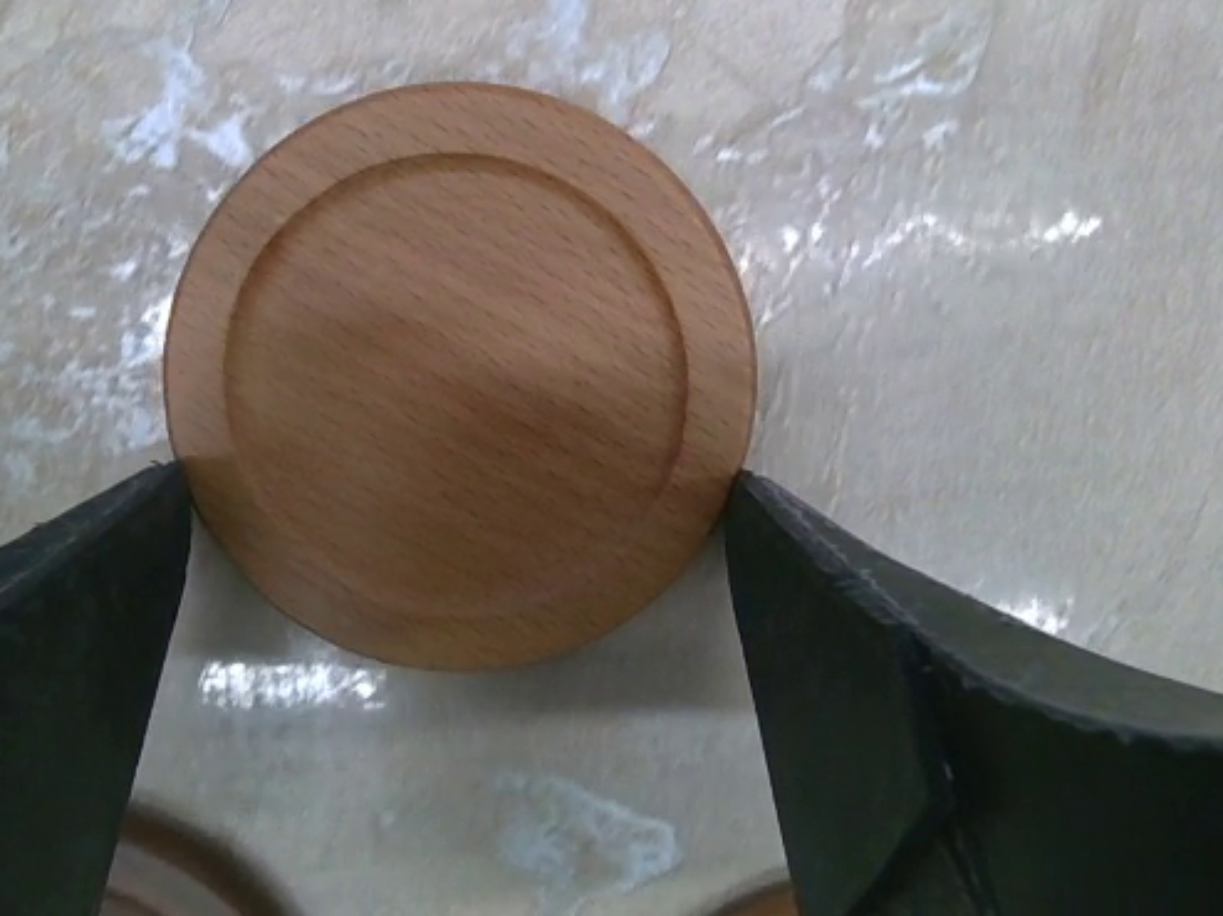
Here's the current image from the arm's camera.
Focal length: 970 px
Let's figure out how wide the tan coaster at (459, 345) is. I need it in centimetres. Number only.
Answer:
8.9
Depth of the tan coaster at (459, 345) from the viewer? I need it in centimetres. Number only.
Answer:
14.4
